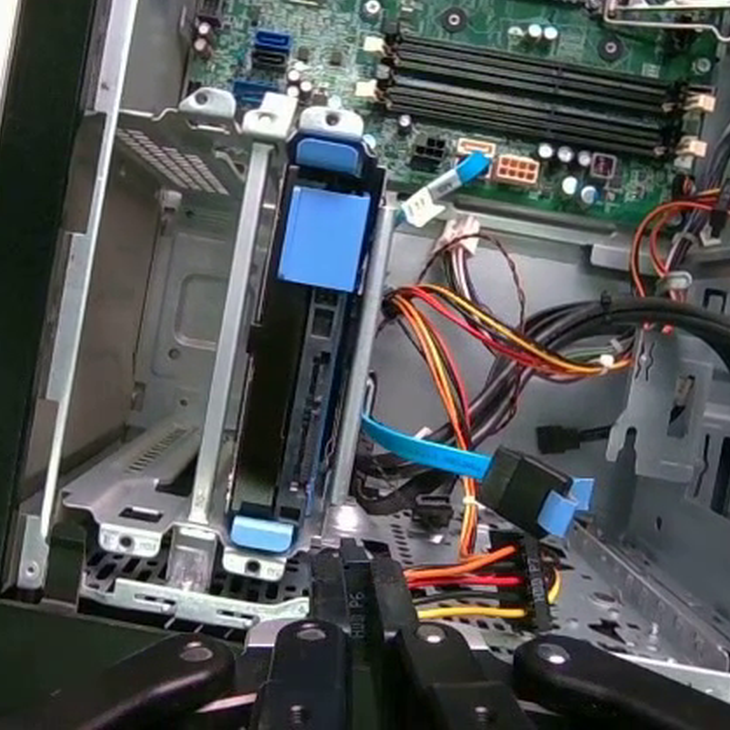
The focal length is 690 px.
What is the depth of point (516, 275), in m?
0.338
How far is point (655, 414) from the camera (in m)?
0.287
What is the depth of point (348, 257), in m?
0.190
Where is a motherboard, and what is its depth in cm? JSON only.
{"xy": [437, 14], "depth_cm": 32.6}
